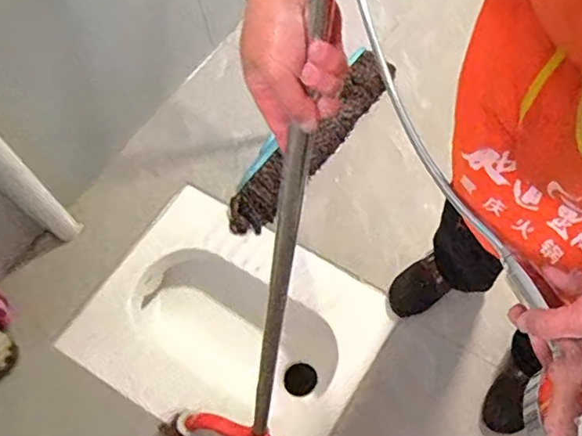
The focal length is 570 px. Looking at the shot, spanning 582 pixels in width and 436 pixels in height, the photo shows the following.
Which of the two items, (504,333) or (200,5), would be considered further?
(200,5)

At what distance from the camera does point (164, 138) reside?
1.415 metres

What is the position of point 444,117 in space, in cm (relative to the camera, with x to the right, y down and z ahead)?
(37.7, -24.3, 136.9)

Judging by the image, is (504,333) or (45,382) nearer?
(504,333)

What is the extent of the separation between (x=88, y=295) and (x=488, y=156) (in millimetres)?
983

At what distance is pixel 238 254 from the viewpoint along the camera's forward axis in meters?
1.244

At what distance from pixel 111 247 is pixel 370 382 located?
25.41 inches

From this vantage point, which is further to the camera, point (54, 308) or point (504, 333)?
point (54, 308)

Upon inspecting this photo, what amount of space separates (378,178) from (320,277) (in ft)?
0.780

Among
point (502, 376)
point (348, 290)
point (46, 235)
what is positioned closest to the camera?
point (502, 376)

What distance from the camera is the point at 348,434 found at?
102.9 centimetres

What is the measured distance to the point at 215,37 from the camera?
5.310ft

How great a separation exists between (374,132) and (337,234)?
0.222 metres

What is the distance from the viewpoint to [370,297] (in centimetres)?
114.8

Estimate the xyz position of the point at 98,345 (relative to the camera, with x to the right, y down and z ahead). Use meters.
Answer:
(-0.379, 0.258, 1.184)

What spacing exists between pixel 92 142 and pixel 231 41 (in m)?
0.451

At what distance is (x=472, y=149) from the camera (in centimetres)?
57.8

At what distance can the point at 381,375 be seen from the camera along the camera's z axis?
1.082 meters

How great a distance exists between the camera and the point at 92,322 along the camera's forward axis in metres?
1.206

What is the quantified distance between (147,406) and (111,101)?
2.644ft

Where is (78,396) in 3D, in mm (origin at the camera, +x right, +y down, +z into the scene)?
(-446, 383, 1259)

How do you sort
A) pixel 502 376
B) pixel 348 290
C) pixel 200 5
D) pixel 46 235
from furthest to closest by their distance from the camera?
pixel 200 5 → pixel 46 235 → pixel 348 290 → pixel 502 376

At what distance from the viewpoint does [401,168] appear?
3.871 feet
